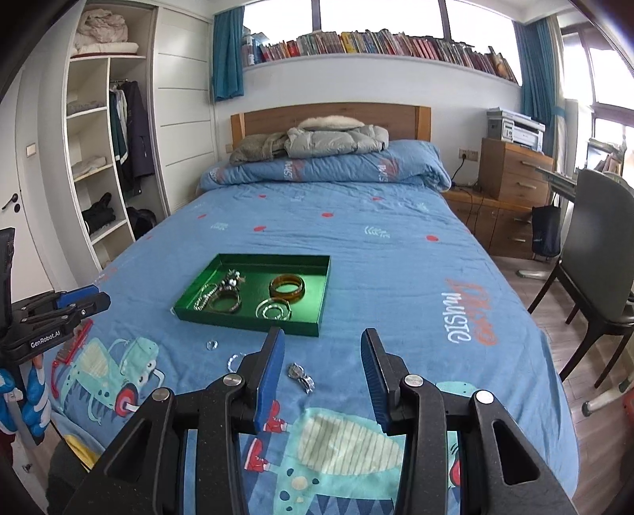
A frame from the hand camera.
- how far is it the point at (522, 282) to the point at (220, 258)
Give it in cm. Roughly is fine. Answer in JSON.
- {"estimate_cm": 175}
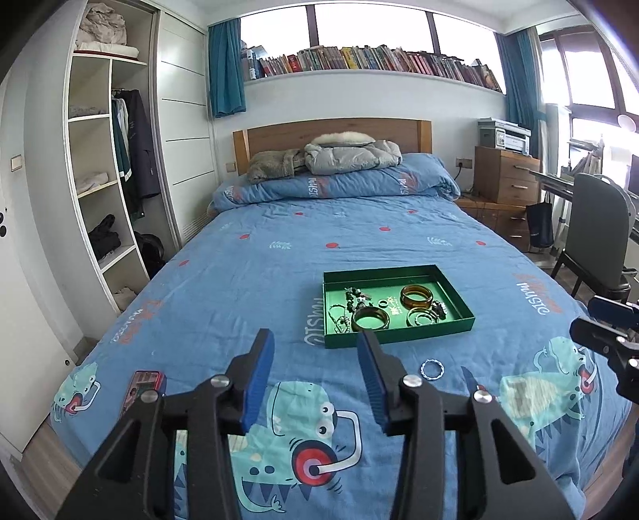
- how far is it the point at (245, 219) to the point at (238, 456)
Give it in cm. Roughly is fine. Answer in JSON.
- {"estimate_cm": 110}
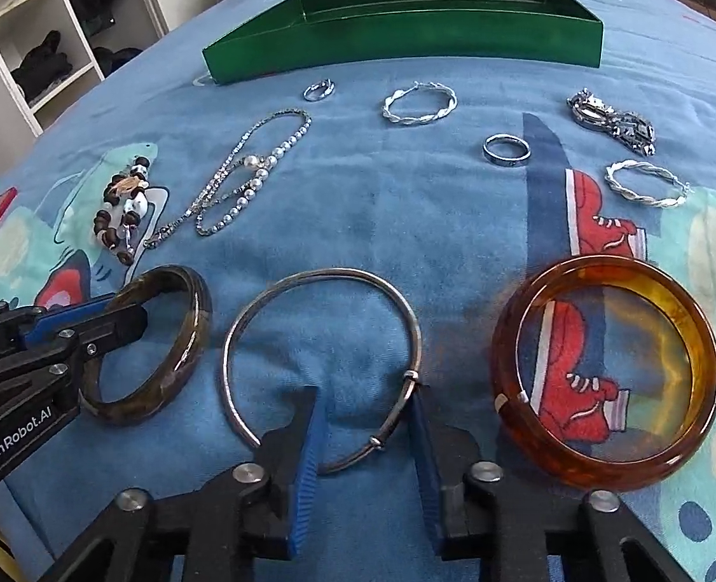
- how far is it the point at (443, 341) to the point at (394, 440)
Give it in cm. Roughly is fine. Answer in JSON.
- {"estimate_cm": 3}
